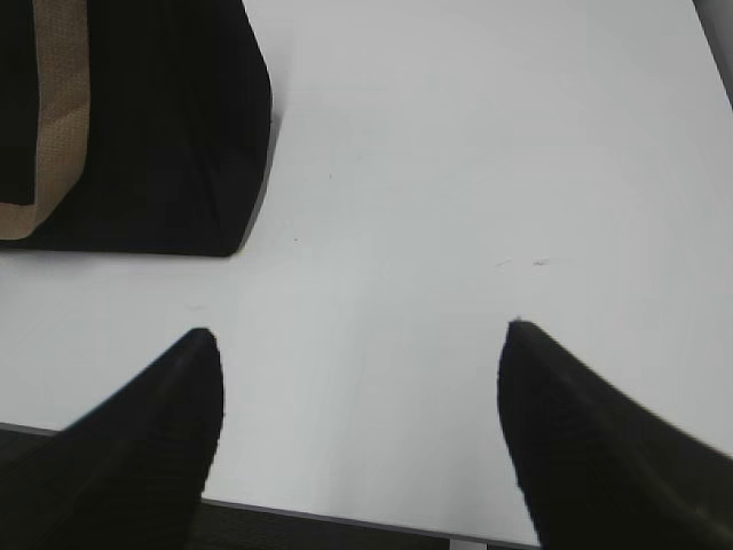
Between the spot at pixel 687,224 and the bag at 173,138, the distance is 36.5 centimeters.
Of the spot at pixel 550,292 and the bag at 173,138, nearest the camera position is the bag at 173,138.
The camera sees the spot at pixel 462,363 at a depth of 35.3 centimeters.
Measured point to point, the spot at pixel 619,468 and the spot at pixel 550,292 are 32.5 centimeters apart.
The depth of the spot at pixel 619,468 is 7.2 centimeters.
As the crow flies, the spot at pixel 344,377 to the spot at pixel 462,363 is 7.4 centimeters.
Seen from the camera, the spot at pixel 344,377 lies at a depth of 34.5 centimeters.
